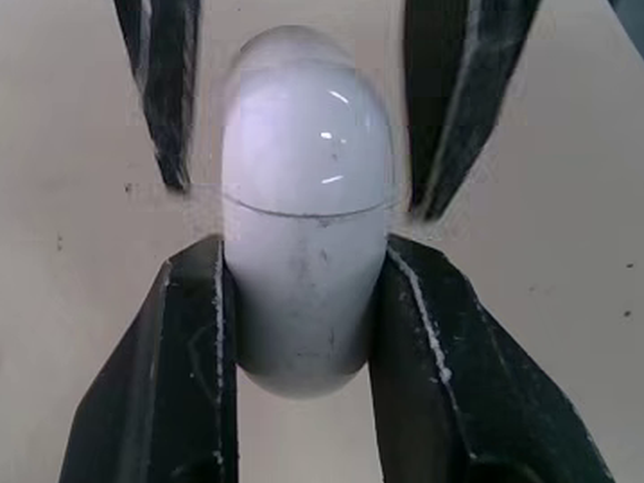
Q: what is distance of the white earbud case @ (304, 230) to the camera
Tell me briefly.
A: About 75 mm.
Q: Quick one: depth of the spot at (280, 117)? Answer in a sentence.
A: Its depth is about 77 mm.
Q: How far is the spot at (298, 200) from me, looking through this camera? Tell me briefly.
A: About 74 mm.
Q: Depth check: which is nearer the camera, the spot at (69, 236) or the spot at (273, 158)? Tell me briefly.
A: The spot at (273, 158), it seems.
Q: What's the depth to the spot at (309, 230)? Answer in a sentence.
A: The depth is 75 mm.
